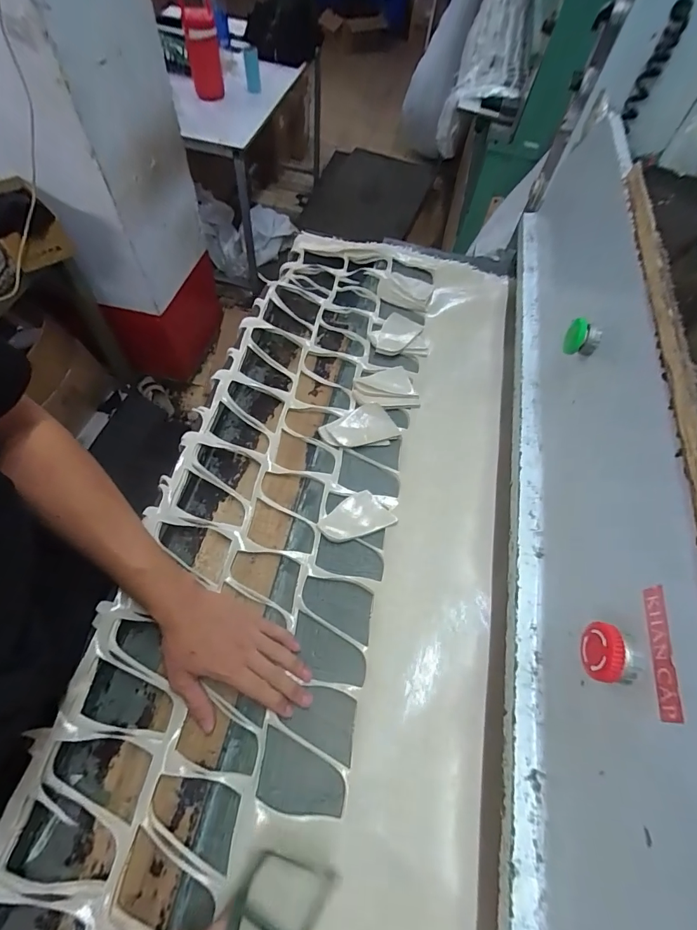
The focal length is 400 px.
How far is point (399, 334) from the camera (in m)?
0.712
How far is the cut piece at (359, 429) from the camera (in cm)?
61.5
